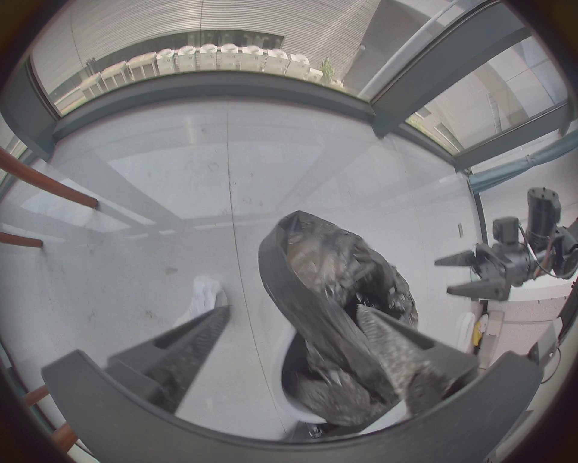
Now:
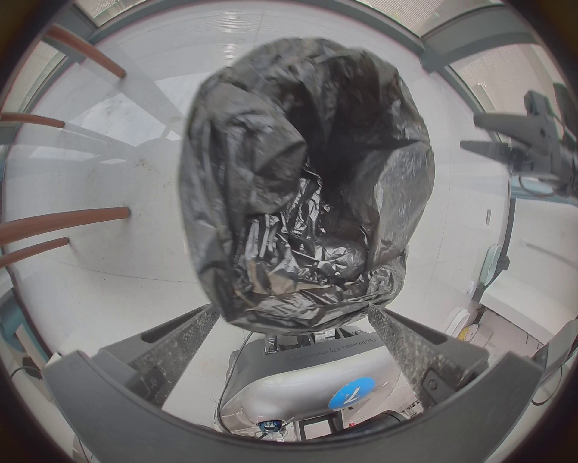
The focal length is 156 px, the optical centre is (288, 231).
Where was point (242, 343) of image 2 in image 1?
[283, 434]
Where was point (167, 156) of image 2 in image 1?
[175, 309]
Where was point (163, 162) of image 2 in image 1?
[172, 315]
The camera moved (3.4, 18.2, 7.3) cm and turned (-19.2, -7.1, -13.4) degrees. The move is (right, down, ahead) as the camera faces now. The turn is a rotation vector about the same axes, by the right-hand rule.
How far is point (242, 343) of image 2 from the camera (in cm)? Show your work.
Match in image 1: (283, 434)
Lens distortion: too large to triangulate
Estimated depth ≈ 42.8 cm
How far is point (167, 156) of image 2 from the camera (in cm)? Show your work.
Match in image 1: (175, 309)
Lens distortion: too large to triangulate
Estimated depth ≈ 27.8 cm
